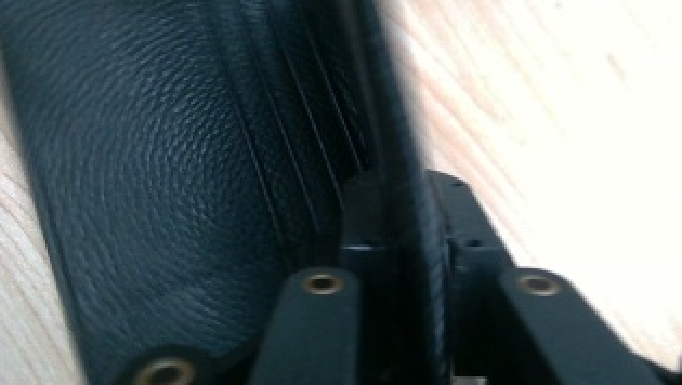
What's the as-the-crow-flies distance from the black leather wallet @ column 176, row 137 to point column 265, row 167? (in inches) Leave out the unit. 1.0
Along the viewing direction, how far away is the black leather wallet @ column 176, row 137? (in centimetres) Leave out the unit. 12.2
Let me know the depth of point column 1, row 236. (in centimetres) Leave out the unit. 11.8
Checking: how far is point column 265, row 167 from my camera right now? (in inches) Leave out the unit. 5.2
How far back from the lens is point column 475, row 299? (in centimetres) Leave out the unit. 7.5
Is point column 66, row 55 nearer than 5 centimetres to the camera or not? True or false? false
